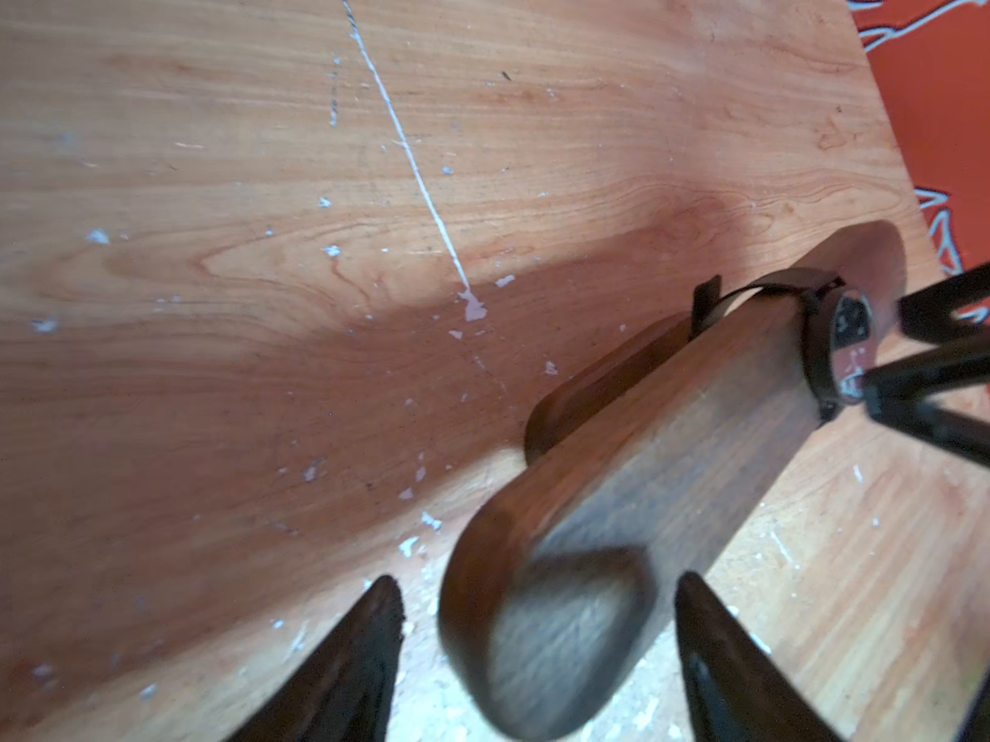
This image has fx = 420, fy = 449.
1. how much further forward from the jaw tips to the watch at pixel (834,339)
Ignoring sideways offset, the watch at pixel (834,339) is ahead of the fingertips along the gripper's axis by 63mm.
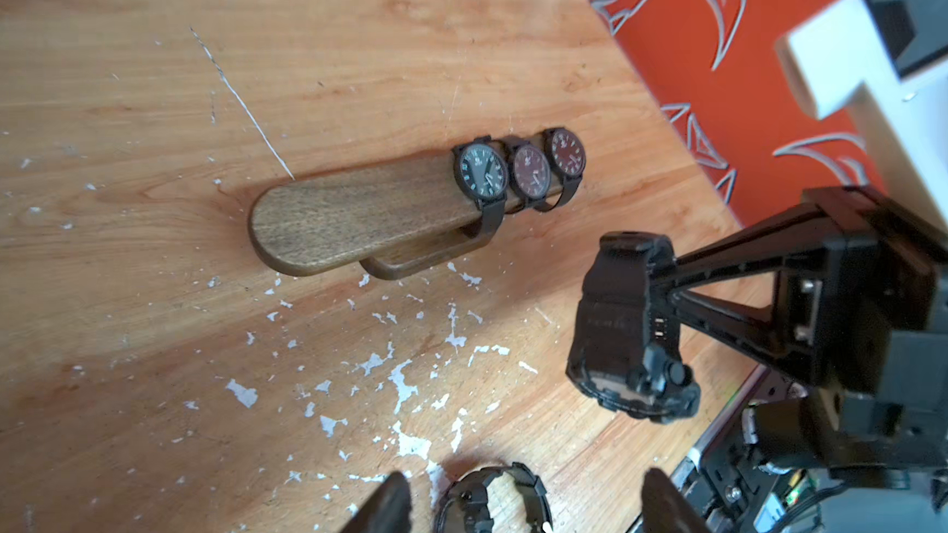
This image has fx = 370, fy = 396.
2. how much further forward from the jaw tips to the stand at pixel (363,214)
Ignoring sideways offset, the stand at pixel (363,214) is ahead of the fingertips along the gripper's axis by 154mm.
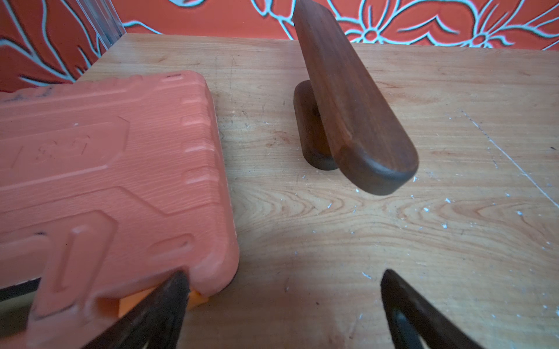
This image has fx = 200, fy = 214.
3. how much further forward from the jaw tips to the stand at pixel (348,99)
Ignoring sideways offset, the stand at pixel (348,99) is ahead of the fingertips along the gripper's axis by 67mm.
